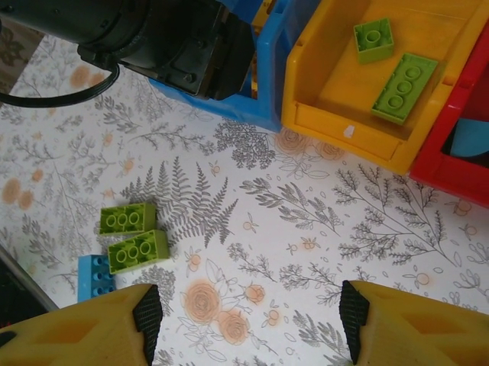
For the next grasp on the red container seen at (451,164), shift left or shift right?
right
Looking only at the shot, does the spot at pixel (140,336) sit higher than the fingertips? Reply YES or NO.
NO
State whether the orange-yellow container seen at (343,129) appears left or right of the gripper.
right
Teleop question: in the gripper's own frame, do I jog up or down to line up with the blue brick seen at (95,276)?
down
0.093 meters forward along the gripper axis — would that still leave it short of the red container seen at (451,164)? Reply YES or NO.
YES
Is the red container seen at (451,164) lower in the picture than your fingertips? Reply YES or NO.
NO
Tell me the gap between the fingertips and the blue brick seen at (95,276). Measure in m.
0.29 meters
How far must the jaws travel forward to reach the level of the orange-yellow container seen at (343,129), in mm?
179 millimeters
